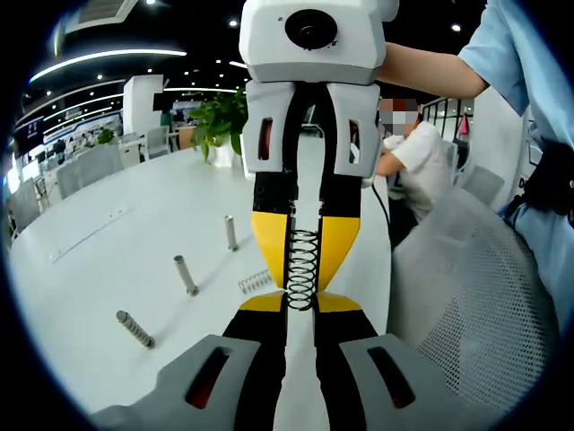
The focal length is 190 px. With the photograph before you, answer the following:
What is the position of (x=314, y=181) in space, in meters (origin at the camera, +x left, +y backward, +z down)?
(-0.060, -0.580, -0.086)

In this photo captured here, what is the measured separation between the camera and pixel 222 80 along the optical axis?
4.82 m

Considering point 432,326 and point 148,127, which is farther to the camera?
point 148,127

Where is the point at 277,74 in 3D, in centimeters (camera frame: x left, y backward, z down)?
(1.0, -8.7, -7.7)

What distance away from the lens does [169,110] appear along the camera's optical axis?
8.984 ft

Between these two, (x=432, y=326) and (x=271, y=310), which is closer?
(x=271, y=310)

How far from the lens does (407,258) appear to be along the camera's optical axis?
0.820 feet

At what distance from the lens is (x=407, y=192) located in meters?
0.78

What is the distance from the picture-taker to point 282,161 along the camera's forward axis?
10.2 cm

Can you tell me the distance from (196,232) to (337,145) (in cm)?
30.6

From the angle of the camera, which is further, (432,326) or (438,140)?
(438,140)

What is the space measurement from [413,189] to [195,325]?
89.2 cm

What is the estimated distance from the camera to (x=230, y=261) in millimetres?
259

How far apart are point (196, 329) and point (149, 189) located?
1.679 feet

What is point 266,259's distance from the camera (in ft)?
0.34

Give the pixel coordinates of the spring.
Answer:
(302,257)

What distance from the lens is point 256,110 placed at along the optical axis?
0.10 m

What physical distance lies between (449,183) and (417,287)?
0.79 meters
